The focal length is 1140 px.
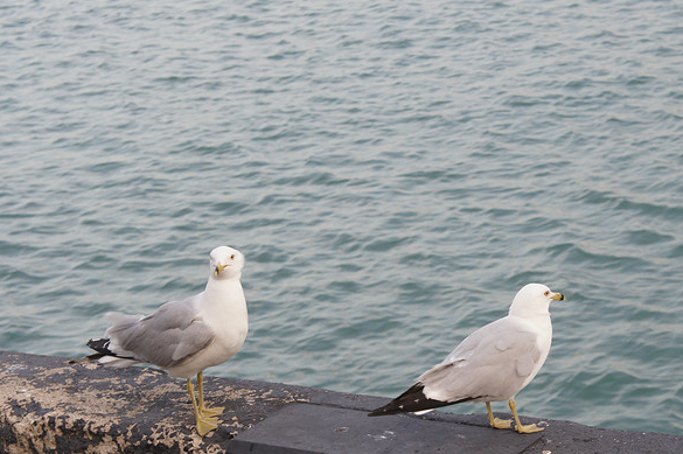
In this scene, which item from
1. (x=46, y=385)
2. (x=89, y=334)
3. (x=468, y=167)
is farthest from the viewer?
(x=468, y=167)

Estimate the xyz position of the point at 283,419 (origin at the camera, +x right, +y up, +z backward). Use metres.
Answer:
(-0.19, -0.62, -3.65)

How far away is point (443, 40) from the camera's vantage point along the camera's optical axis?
54.9 ft

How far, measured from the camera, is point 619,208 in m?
11.3

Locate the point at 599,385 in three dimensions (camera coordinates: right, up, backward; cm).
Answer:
(198, -122, -857)

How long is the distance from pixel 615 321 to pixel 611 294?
0.44 m

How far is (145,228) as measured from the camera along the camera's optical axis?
12156 mm

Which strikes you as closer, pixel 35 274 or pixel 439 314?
pixel 439 314

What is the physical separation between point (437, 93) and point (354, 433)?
38.3 ft

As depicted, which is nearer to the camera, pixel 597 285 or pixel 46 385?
pixel 46 385

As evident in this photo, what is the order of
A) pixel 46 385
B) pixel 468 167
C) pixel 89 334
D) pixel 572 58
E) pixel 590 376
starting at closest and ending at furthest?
pixel 46 385 → pixel 590 376 → pixel 89 334 → pixel 468 167 → pixel 572 58

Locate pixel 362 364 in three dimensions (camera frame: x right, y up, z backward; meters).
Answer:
(0.17, -1.12, -9.22)

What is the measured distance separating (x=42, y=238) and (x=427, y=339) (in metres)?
4.84

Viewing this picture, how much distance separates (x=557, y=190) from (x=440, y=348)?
3.17m

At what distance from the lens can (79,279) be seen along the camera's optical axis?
36.9 feet

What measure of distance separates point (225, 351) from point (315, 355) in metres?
5.73

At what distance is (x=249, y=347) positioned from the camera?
975 cm

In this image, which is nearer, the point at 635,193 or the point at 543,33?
the point at 635,193

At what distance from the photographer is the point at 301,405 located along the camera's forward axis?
3780 millimetres

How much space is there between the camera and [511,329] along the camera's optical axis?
3517mm

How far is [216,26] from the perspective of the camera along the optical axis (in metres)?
18.6

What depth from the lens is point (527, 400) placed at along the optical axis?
860 centimetres

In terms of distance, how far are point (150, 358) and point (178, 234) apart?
8214 mm
